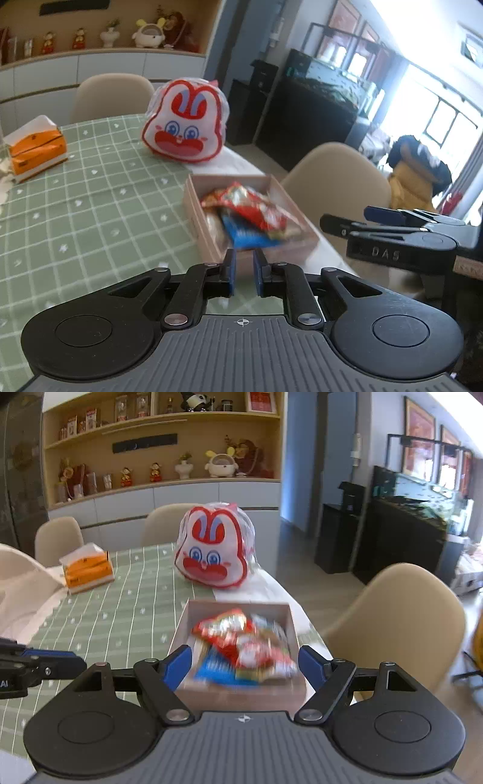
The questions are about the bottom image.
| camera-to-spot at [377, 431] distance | 151.2 cm |
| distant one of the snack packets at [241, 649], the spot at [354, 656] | the spot at [354, 656] |
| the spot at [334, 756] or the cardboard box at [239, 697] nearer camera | the spot at [334, 756] |
